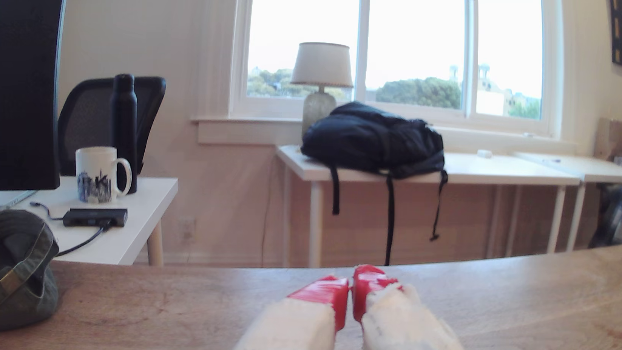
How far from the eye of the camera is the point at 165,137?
193.6 cm

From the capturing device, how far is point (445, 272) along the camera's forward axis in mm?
608

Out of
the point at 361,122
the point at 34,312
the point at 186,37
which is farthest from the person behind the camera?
the point at 186,37

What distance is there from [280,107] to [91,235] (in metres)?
1.34

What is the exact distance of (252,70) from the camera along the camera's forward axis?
196.5cm

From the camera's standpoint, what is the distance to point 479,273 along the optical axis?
60.3 centimetres

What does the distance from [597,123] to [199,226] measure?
7.337 feet

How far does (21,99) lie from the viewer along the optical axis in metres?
0.53

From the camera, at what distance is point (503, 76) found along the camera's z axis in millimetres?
2148

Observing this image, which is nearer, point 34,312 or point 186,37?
point 34,312

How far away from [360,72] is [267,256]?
933 mm

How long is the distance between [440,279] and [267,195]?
4.944ft

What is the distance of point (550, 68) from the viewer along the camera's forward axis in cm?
215.1

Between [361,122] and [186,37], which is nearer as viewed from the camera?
[361,122]

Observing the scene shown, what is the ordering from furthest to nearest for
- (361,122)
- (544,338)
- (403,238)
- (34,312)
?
(403,238) → (361,122) → (544,338) → (34,312)

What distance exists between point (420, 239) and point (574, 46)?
1.40 meters

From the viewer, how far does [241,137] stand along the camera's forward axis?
77.91 inches

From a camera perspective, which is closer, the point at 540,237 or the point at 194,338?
the point at 194,338

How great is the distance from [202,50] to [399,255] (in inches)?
50.78

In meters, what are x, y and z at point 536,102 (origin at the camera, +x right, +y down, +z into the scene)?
(1.208, -0.395, 2.206)

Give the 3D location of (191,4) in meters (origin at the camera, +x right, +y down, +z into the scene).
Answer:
(-0.513, -0.738, 1.827)

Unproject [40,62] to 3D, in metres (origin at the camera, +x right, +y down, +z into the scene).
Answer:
(-0.375, -0.160, 0.523)

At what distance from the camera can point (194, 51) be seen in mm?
1876
